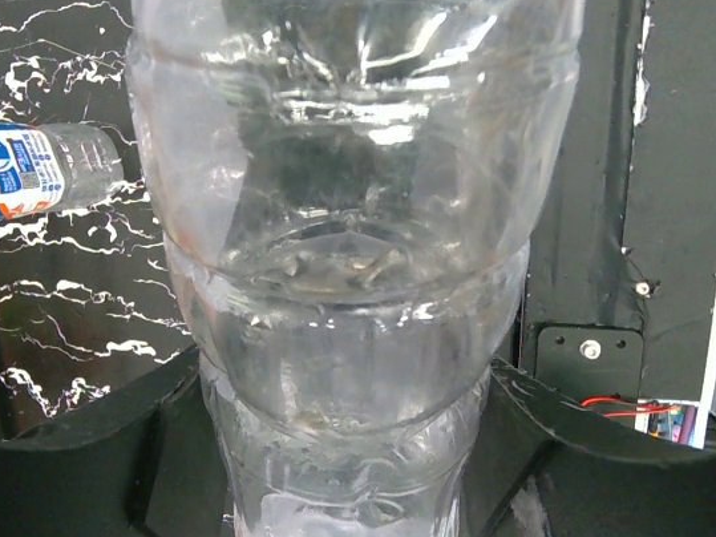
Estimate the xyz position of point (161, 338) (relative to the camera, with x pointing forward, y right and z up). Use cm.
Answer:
(46.5, -17.7, -6.3)

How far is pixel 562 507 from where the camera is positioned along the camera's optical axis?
7.1 centimetres

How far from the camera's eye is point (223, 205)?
0.077 m

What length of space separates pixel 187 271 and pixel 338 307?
0.028 meters

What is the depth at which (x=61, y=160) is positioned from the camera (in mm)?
365

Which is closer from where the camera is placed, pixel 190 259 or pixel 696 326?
pixel 190 259

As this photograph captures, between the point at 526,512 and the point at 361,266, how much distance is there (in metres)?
0.049

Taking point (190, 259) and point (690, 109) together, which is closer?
point (190, 259)

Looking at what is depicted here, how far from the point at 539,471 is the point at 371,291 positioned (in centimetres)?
3.8

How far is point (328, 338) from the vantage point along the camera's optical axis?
0.076 metres

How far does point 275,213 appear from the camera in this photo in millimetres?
75

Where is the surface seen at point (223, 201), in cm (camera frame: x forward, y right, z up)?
(7.7, -2.0, 1.0)

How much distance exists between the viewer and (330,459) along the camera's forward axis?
8.7 centimetres

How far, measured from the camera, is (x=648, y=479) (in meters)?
0.052

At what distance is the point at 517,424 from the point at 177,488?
57mm

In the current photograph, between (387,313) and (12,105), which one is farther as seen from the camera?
(12,105)

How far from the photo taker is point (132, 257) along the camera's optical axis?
0.452 metres

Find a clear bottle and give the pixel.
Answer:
(355, 208)
